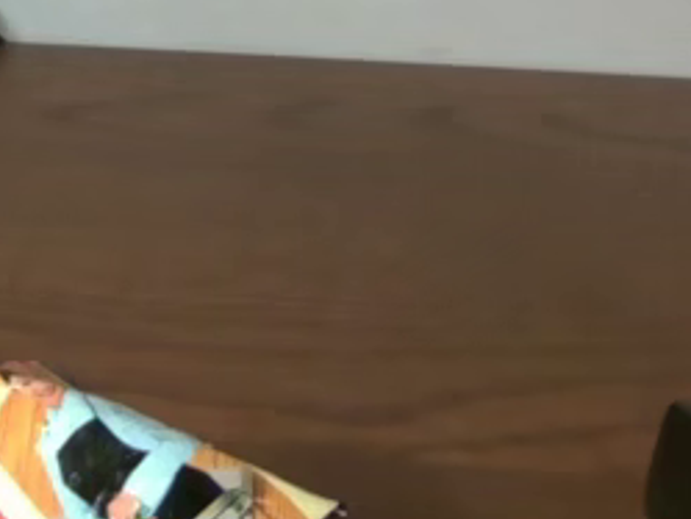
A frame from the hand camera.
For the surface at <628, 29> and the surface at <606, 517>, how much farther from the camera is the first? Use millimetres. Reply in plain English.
286 millimetres.

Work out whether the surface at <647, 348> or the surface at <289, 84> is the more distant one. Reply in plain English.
The surface at <289, 84>, I'd say.

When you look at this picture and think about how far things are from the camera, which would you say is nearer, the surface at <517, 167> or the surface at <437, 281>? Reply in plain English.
The surface at <437, 281>.

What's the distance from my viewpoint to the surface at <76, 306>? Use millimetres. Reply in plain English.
It's about 371 millimetres away.

